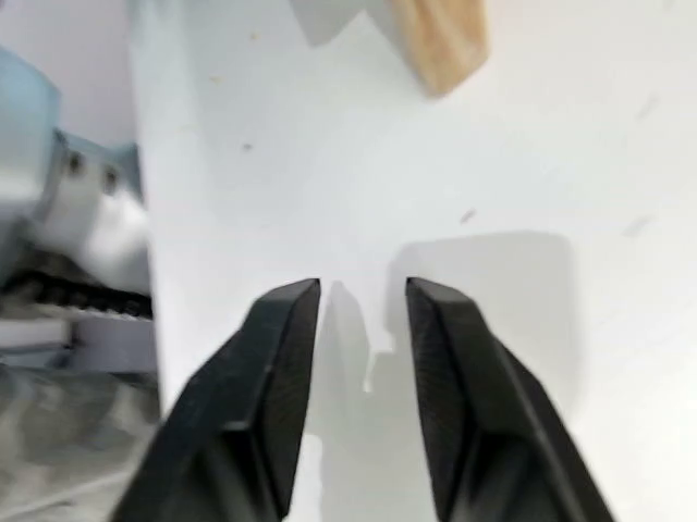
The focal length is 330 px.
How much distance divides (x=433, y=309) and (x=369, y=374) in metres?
0.04

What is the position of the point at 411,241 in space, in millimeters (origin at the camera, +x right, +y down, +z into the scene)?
(19, -12, 110)

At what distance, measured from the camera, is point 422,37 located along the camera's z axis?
9.7 centimetres

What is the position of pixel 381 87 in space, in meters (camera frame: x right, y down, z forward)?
(0.011, -0.072, 0.125)

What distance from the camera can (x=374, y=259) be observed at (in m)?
0.12

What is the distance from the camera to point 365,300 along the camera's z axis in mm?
115

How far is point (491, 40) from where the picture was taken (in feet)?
0.34

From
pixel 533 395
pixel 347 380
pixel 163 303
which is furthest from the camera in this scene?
pixel 163 303

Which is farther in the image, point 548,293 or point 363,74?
point 363,74

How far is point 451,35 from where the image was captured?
0.318ft

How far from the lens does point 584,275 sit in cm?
8.5

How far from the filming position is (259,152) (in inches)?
6.05

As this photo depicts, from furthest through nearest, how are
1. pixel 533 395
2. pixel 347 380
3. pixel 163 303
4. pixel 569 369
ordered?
pixel 163 303 > pixel 347 380 > pixel 569 369 > pixel 533 395

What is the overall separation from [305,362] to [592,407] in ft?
0.24

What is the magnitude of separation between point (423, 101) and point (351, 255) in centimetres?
5.9

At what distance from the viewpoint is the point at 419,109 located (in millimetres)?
115

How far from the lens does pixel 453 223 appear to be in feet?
0.34

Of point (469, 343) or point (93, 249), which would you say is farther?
point (93, 249)

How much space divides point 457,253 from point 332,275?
0.152 feet

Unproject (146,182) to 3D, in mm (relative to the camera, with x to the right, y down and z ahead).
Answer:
(-122, -57, 196)

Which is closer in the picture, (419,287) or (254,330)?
(254,330)

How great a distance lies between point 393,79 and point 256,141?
70mm
